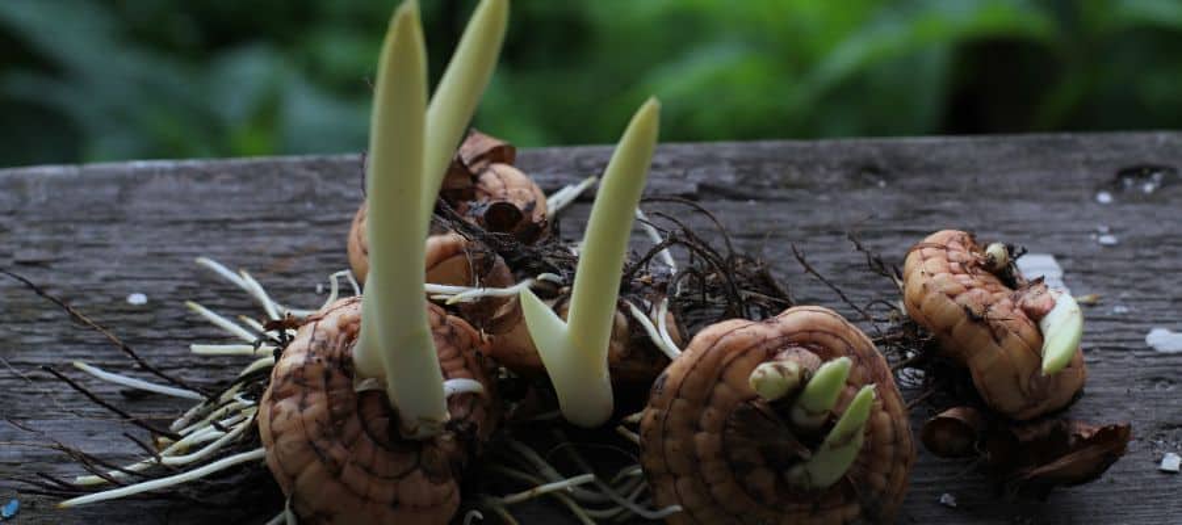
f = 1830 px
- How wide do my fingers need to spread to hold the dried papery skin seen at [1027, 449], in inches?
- 0.6 inches wide.
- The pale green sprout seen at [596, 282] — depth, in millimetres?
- I'd say 329 millimetres.
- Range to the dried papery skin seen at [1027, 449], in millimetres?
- It's roughly 365 millimetres from the lens.
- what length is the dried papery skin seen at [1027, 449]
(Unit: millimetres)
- Around 40 millimetres long.
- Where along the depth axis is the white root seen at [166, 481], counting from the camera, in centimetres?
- Looks like 34.7 centimetres.
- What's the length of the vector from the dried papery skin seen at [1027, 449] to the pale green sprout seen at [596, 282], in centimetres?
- roughly 9.9 centimetres
